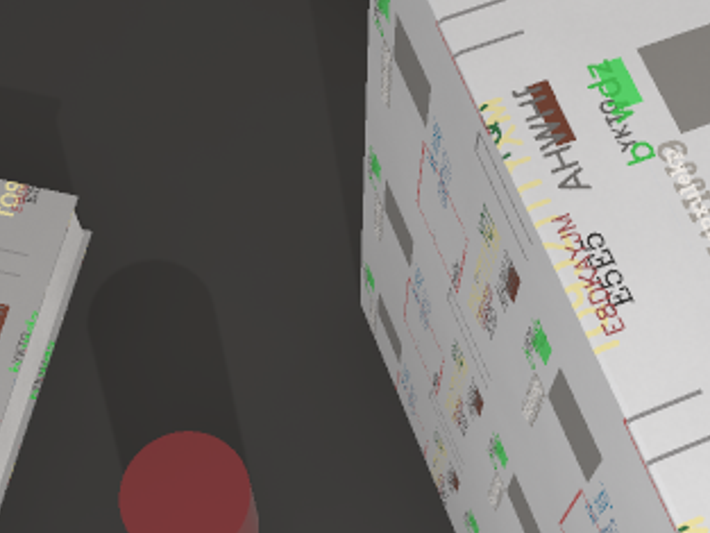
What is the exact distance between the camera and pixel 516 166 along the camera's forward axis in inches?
9.27

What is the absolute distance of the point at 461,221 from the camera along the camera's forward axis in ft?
0.92

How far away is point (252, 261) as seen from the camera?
456 millimetres

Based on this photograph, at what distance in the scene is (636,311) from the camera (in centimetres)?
22.7

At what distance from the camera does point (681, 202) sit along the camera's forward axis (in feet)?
0.77

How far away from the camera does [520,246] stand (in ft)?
0.80

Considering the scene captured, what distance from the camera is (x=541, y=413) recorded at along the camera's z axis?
27.3cm
